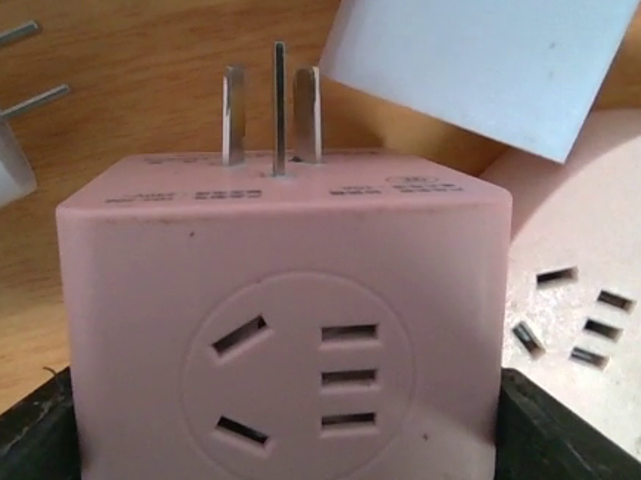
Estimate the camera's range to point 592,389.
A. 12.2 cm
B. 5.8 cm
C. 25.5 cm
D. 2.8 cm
A

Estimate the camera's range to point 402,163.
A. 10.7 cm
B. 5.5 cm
A

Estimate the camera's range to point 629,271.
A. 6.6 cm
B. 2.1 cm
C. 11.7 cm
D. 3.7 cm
C

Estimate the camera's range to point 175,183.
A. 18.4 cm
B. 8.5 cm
B

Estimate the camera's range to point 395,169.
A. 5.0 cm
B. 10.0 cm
B

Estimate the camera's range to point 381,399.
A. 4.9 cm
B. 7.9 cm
B

